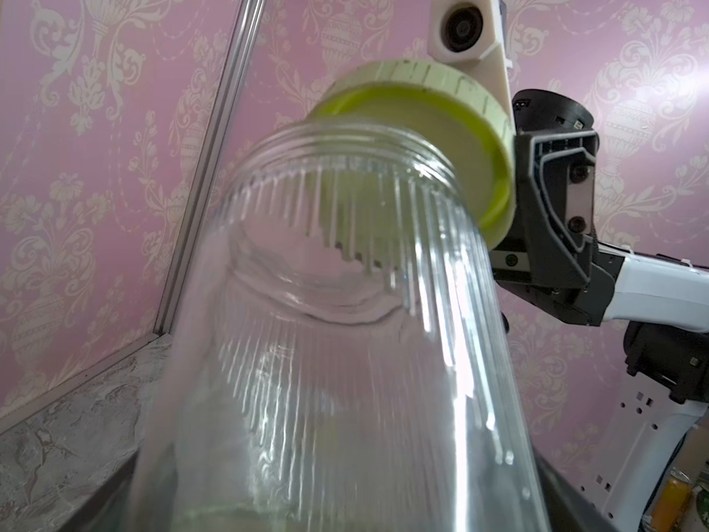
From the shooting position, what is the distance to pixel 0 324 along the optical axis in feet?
1.571

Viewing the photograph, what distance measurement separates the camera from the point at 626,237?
0.752 meters

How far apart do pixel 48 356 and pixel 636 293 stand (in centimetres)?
74.6

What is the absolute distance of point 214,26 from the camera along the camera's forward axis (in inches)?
26.53

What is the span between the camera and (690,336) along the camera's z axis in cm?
41.7

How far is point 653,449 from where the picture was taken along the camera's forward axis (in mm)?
455

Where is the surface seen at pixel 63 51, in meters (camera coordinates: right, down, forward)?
(-0.343, -0.236, 0.421)

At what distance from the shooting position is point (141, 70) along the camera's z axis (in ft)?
1.792

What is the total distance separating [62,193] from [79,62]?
161 millimetres

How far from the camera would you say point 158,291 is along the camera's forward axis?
2.706 ft

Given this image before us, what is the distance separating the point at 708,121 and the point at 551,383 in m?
0.526

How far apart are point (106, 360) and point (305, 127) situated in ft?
2.560

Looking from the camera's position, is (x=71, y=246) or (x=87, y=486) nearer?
(x=87, y=486)

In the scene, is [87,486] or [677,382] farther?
[87,486]

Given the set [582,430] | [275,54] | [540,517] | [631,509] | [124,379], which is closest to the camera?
[540,517]

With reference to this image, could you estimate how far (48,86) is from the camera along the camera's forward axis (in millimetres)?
422

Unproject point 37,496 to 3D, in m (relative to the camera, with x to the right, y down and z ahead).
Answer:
(-0.367, 0.248, 0.449)
